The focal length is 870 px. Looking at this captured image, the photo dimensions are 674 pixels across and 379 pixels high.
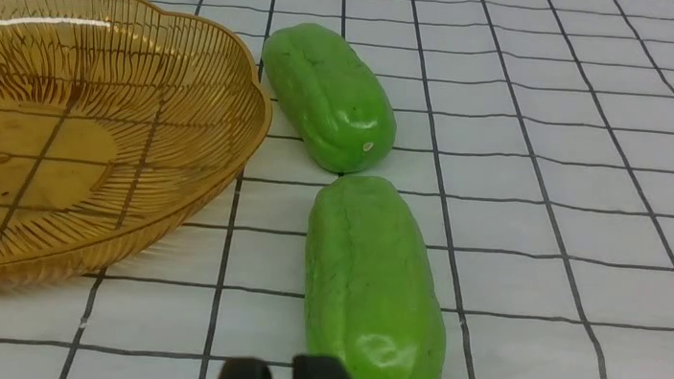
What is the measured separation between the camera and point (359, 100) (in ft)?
1.333

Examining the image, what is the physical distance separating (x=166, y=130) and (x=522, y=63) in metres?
0.234

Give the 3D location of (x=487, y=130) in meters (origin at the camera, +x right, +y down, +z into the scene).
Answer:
(0.080, -0.031, 0.475)

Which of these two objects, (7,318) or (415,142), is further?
(415,142)

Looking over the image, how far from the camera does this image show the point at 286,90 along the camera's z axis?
438mm

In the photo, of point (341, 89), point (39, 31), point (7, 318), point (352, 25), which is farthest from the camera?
point (352, 25)

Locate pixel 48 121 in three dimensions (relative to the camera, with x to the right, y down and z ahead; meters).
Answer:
(-0.147, -0.035, 0.434)

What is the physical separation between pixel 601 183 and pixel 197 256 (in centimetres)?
20.7

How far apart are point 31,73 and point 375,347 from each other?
28.2cm

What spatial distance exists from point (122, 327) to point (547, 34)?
14.71 inches

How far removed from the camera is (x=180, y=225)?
348 millimetres

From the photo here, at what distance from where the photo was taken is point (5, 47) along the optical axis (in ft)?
1.513

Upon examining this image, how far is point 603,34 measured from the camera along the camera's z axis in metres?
0.593

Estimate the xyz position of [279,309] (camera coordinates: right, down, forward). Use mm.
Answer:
(-23, 47, 341)

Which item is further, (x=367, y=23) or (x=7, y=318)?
(x=367, y=23)

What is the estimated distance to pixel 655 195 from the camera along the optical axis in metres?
0.439

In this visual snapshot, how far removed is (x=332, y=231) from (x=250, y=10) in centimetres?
29.3

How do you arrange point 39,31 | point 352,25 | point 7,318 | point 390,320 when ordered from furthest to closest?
point 352,25 > point 39,31 > point 7,318 > point 390,320

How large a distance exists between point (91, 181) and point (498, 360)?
0.646ft

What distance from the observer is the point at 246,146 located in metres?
0.367

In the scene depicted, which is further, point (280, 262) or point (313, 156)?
point (313, 156)

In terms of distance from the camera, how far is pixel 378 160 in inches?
16.39

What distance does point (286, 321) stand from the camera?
33.6 centimetres
